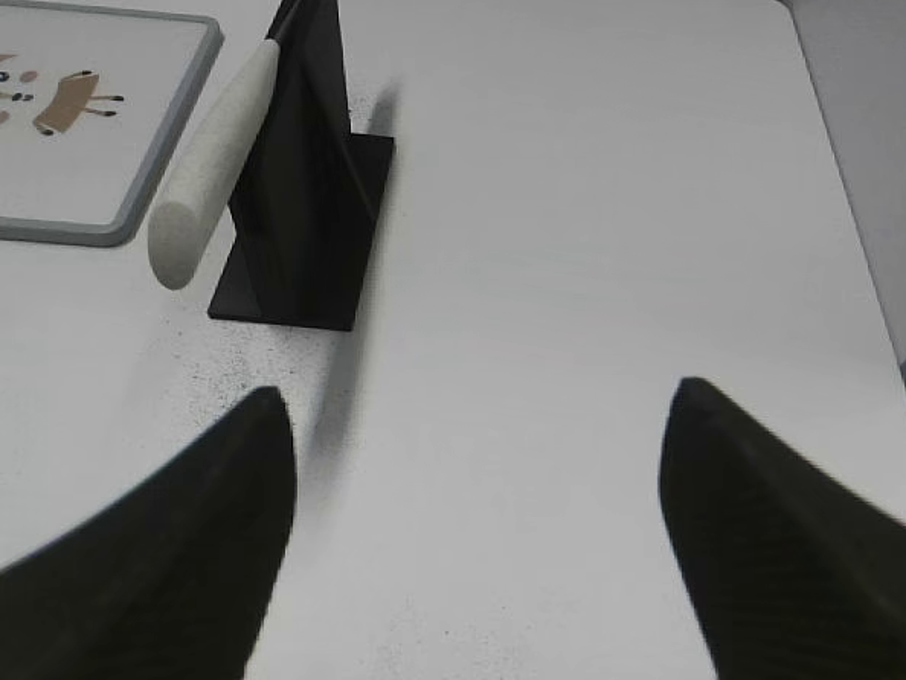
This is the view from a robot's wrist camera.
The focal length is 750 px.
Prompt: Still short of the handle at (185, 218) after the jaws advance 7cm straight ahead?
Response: Yes.

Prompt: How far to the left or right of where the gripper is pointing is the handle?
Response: Left 9.8cm.

